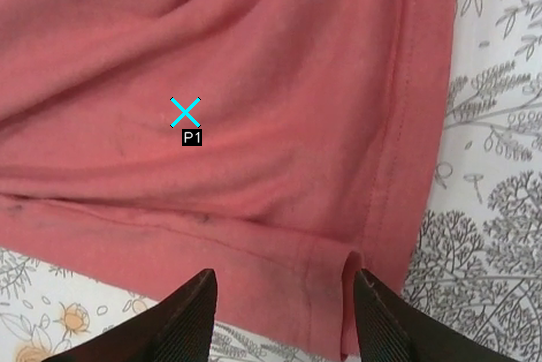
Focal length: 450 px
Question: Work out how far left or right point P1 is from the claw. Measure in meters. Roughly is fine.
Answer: The arm's lateral step to align the jaws with point P1 is 0.04 meters to the left.

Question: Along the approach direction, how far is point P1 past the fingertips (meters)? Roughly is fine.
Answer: The approach-axis offset between the TCP and point P1 is 0.08 meters.

